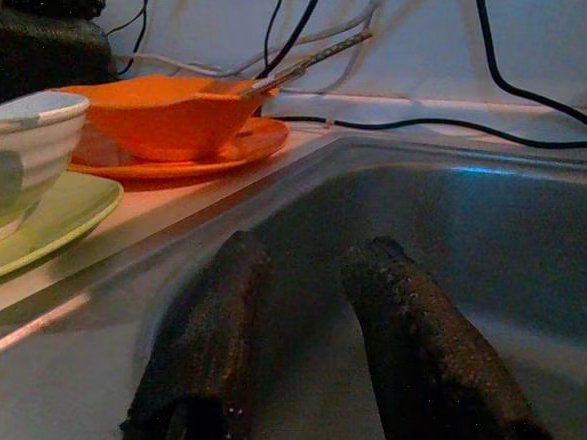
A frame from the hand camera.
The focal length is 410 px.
Input: Say the depth of the point at (69,296).
Output: around 16.8 centimeters
Input: Please report the distance between the lens and the point at (439,234).
Output: around 36.4 centimeters
Input: How far into the scene is the point at (288,43), counting from the camera?
Output: around 42.2 centimeters
Input: Estimate depth: the point at (488,126).
Output: around 40.3 centimeters
Input: which is nearer, the point at (388,49) or the point at (404,191)
Output: the point at (404,191)
